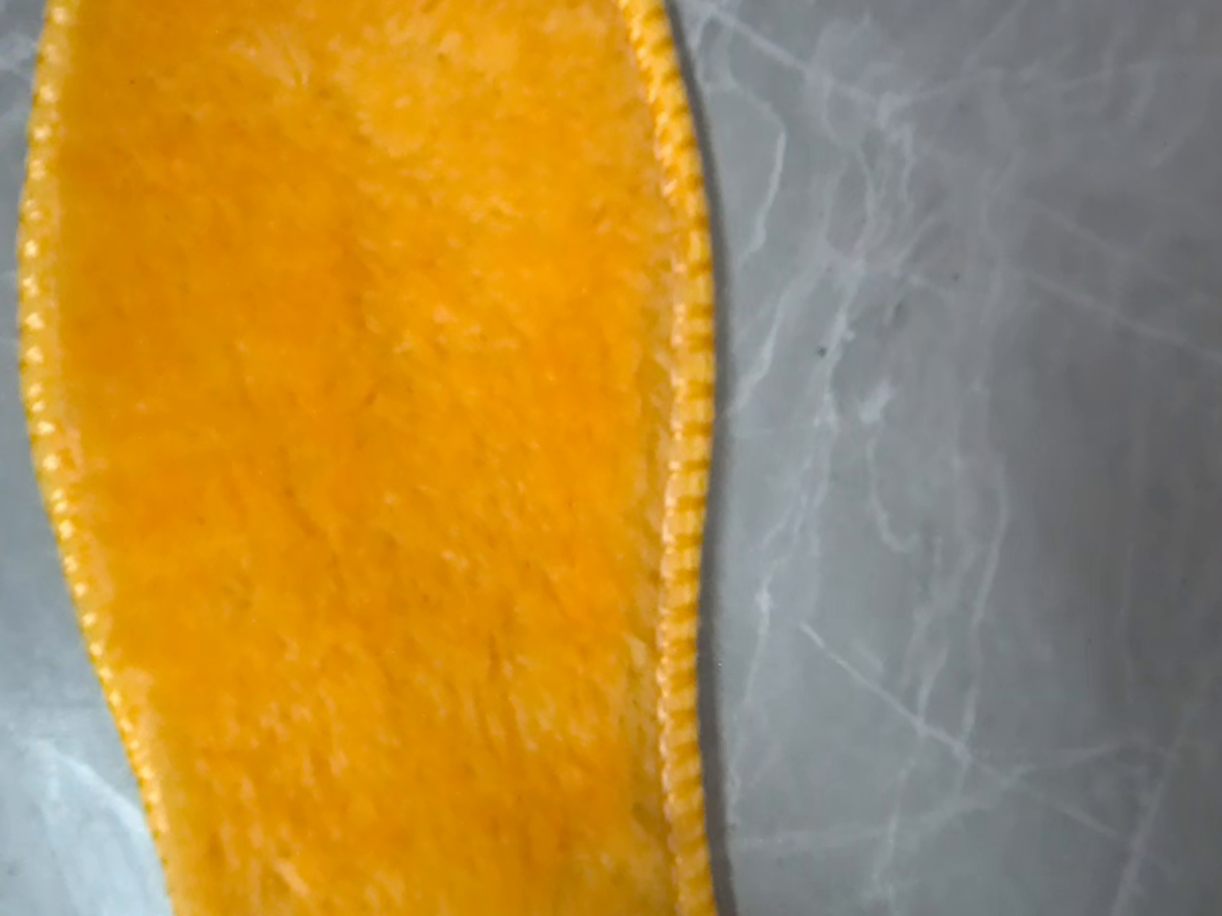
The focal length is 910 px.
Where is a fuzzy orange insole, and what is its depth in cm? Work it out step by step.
Location: (370, 293)
Opposite edges: (87, 636), (696, 580)
Apparent size = sqrt((696 - 87)^2 + (636 - 580)^2) = 612 px
Real size: about 6.9 cm
Distance from the camera = focal length * real size / apparent size = 910 * 6.9 / 612 = 10.3 cm
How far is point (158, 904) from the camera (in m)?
0.103
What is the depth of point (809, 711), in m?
0.104
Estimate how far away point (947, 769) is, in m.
0.103
